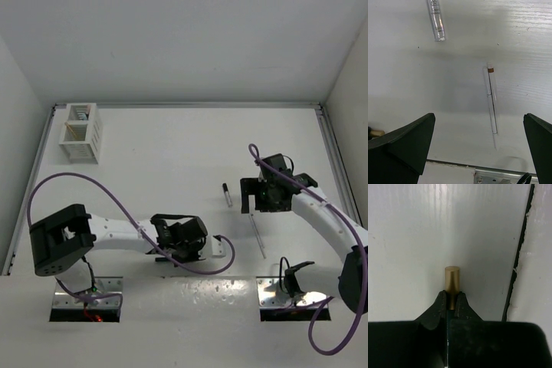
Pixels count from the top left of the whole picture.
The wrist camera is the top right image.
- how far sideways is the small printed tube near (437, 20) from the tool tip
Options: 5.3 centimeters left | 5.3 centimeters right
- 5.3 centimeters left
